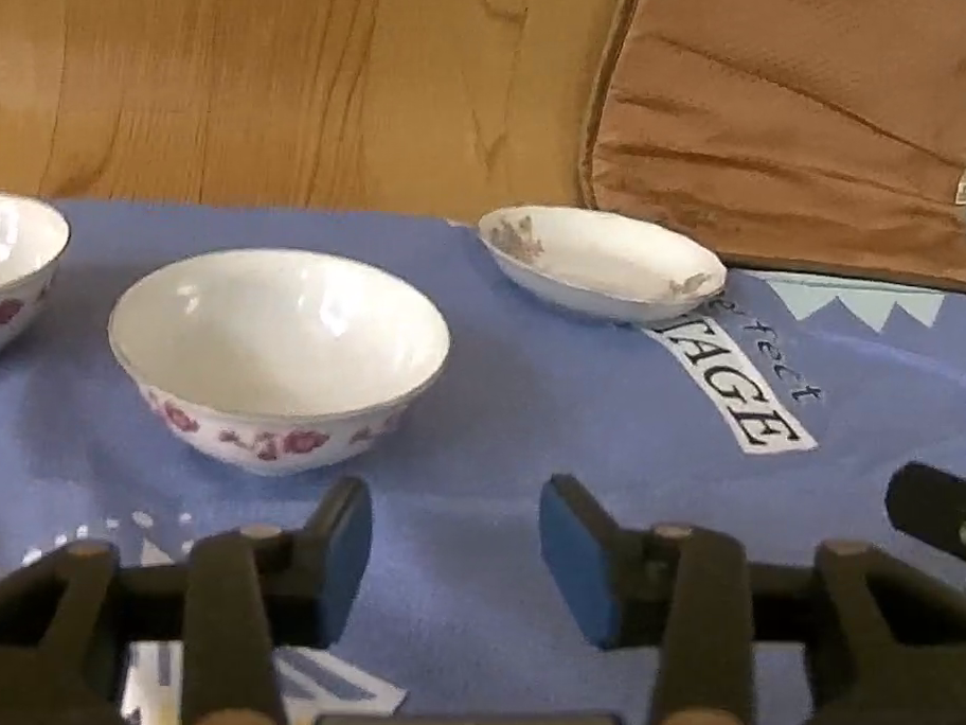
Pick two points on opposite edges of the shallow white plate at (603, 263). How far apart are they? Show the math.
Physical span ≈ 11.3 cm
Opposite edges: (477, 235), (722, 294)
Span in pixels = sqrt((722 - 477)^2 + (294 - 235)^2) = 252 px
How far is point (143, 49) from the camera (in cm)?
39.8
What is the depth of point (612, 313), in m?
0.323
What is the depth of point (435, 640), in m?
0.169
